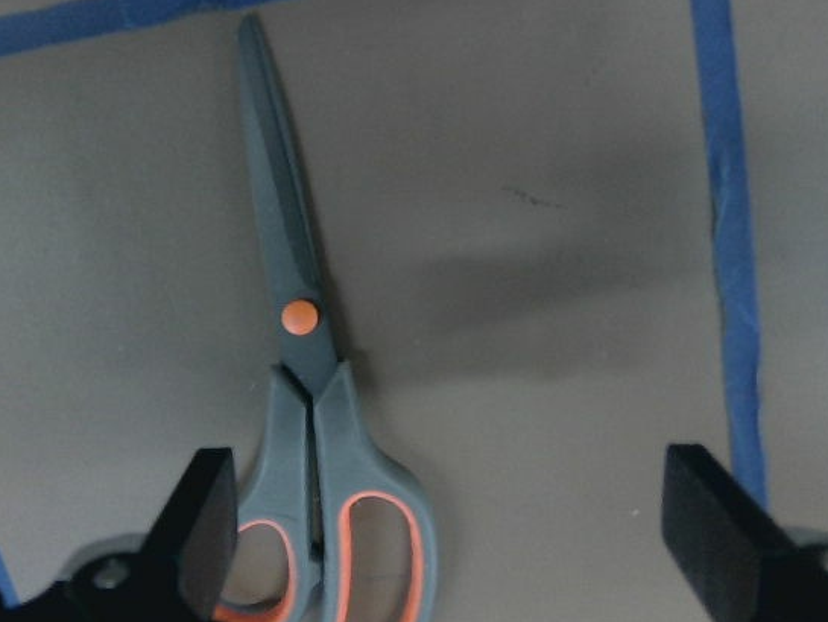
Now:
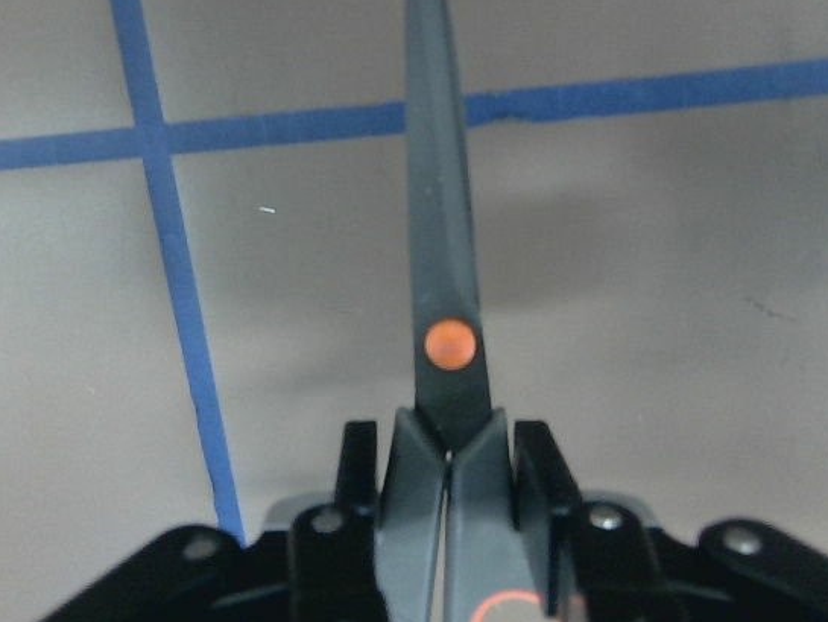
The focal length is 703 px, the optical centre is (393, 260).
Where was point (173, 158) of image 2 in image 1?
out of view
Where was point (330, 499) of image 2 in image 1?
on the gripper
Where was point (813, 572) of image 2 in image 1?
on the gripper
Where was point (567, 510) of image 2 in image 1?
on the gripper
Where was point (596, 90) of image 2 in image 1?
out of view
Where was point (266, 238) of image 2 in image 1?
out of view
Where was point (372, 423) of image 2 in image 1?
on the gripper
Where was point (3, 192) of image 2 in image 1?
out of view
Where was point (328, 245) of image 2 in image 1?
[24, 183]
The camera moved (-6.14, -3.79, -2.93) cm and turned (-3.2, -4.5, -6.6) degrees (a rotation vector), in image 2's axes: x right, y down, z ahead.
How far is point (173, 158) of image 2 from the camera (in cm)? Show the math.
Same point in image 1: out of view, so can't triangulate
Depth ~ 22.8 cm
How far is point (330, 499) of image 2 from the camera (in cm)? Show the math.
Same point in image 1: it moves with the camera, so can't triangulate
Depth ~ 12.7 cm
